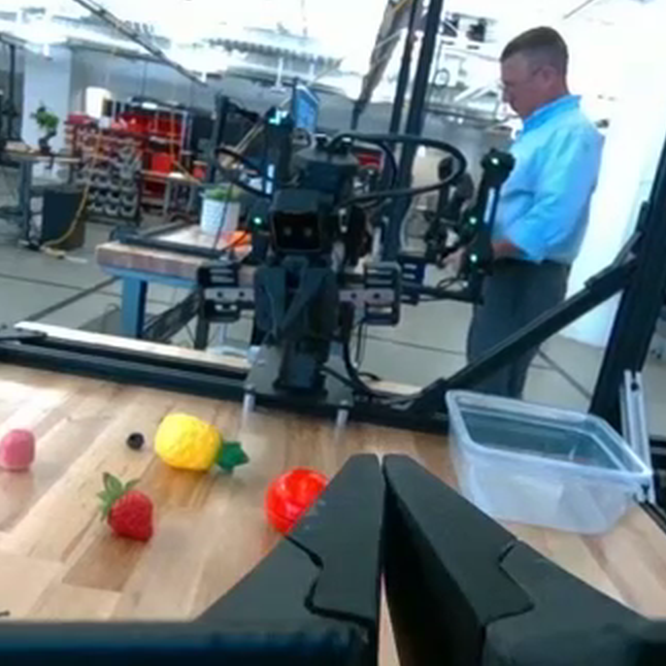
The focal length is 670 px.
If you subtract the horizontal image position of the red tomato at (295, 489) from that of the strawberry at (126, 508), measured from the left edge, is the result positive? no
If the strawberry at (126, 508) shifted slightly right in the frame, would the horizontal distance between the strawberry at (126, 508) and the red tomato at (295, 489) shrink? yes
